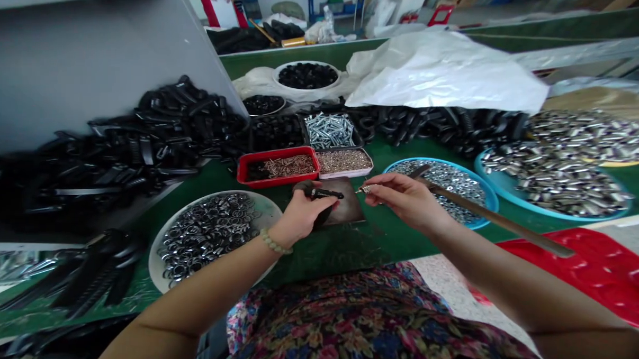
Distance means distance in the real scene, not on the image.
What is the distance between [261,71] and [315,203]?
0.74 metres

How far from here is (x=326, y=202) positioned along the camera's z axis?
0.27 m

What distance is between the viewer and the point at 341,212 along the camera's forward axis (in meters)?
0.39

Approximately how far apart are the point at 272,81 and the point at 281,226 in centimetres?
71.3

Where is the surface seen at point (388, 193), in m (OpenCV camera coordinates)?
(0.093, 0.025, 0.229)

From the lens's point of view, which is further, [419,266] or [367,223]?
[419,266]

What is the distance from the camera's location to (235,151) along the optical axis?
466mm

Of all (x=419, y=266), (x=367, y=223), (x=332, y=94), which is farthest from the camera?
(x=419, y=266)

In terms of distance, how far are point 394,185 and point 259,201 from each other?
0.31 meters

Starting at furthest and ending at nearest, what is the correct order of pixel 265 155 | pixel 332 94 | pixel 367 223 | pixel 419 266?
pixel 419 266 → pixel 332 94 → pixel 265 155 → pixel 367 223

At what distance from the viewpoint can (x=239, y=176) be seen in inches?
14.86

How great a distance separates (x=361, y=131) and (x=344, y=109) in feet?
0.54

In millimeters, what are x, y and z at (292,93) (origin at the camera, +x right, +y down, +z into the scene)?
(-103, -432, 597)

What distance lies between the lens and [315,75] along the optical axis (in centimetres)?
65.2

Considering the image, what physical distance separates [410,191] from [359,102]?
0.42 meters

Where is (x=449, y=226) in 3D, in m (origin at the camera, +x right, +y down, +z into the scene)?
(0.166, 0.079, 0.222)

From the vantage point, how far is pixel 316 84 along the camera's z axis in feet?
1.97

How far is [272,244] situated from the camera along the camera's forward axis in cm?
22.3

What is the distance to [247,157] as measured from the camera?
0.42m

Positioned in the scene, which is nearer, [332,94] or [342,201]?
[342,201]

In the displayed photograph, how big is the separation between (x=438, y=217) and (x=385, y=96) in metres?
0.41

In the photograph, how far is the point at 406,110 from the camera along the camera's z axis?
0.49 metres
